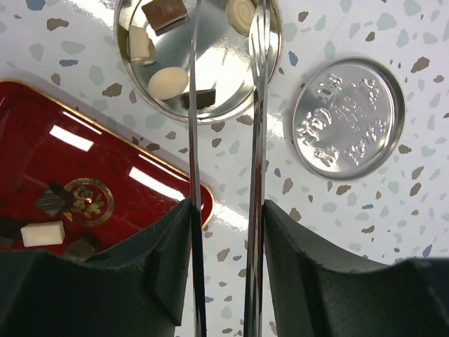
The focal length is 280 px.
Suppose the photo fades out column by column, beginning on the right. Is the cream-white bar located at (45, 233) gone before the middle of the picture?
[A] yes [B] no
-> B
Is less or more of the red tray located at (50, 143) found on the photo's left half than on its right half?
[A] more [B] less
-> A
